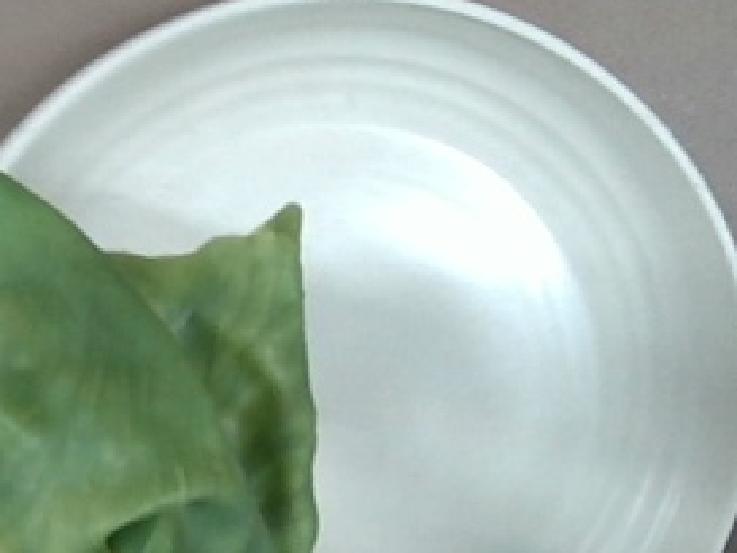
Please tell me whether point (x=697, y=141) or point (x=147, y=263) is farther from the camera.
=> Point (x=697, y=141)
Please tell me the depth of point (x=541, y=117) as seen from the camera.
=> ~9.7 inches
How far does the camera sit from point (x=419, y=103)?
=> ~9.6 inches
Compute the depth of point (x=330, y=246) in camera coordinates.
=> ~9.9 inches
What's the depth of point (x=552, y=20) in this frame?
=> ~10.2 inches
